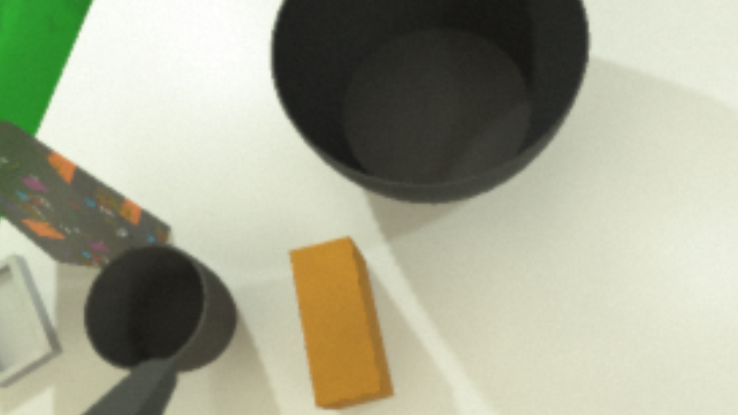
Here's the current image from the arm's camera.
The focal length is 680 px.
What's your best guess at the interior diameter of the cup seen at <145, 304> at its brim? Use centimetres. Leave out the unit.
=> 7
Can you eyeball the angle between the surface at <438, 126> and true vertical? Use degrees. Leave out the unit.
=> 90
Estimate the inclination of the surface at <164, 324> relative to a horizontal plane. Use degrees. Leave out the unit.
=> 0
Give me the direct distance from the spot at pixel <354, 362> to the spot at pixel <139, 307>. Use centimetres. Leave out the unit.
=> 18
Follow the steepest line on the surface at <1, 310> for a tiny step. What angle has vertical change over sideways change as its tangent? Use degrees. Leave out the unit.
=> 1
